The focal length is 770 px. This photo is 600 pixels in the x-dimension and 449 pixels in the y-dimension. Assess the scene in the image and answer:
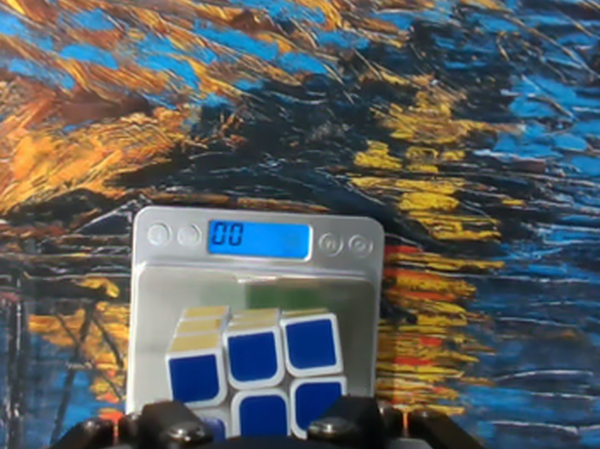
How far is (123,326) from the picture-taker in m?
0.336

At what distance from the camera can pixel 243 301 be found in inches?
12.73

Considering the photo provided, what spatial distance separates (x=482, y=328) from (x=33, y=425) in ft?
0.660

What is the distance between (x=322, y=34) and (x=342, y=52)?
0.037ft

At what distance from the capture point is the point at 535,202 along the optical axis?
33.4 cm

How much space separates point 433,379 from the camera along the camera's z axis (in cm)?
34.3

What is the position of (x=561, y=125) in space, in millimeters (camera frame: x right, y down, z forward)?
(110, -42, 330)

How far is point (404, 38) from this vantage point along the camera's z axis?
0.323m

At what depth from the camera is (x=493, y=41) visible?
0.324 metres

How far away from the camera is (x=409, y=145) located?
32.9 cm

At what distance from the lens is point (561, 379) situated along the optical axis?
344mm

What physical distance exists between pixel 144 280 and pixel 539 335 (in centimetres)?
17.2

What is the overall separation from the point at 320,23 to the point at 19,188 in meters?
0.146

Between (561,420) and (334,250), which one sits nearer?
(334,250)

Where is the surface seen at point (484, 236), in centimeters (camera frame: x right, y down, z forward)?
(7.9, 0.5, 33.5)

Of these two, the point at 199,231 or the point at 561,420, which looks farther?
the point at 561,420

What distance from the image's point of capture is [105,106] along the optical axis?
12.68 inches

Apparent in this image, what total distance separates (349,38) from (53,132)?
0.431 ft

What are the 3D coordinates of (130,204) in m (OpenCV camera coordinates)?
(-0.073, -0.009, 0.329)

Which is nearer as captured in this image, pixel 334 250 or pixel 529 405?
pixel 334 250

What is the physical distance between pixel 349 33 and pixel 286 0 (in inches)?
1.17
